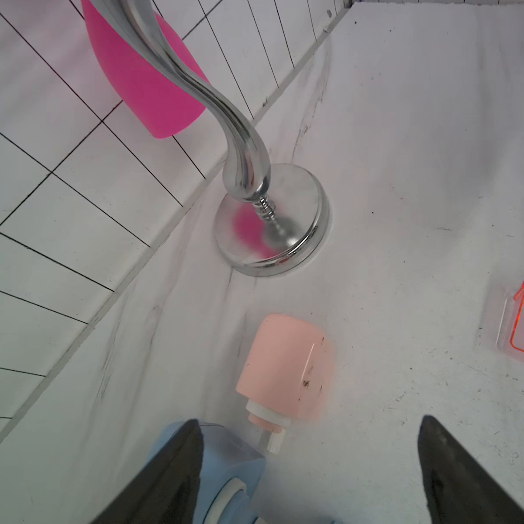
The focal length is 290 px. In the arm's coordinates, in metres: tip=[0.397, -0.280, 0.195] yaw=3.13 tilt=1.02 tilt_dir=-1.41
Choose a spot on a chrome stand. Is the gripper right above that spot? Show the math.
Chrome stand: at (272, 227)
Going straight down, the gripper lands at: (359, 438)
Gap right in the image ~ -0.072 m
Gap up in the image ~ 0.197 m
Image right, in the arm's axes = (cos(yaw), sin(yaw)) = (cos(3.13), sin(3.13)) = (-1.000, 0.012)
Image up, in the arm's axes = (-sin(yaw), cos(yaw)) = (-0.012, -1.000)
Move = gap right * image right + gap up * image up = -0.072 * (-1.000, 0.012) + 0.197 * (-0.012, -1.000) = (0.070, -0.198) m
Target = tip + move = (0.397, -0.280) + (0.070, -0.198) = (0.467, -0.478) m
Length of the move = sqrt(0.070**2 + (-0.198)**2) = 0.210 m
Lined up (within 0.02 m)? 0.210 >= 0.02, so no
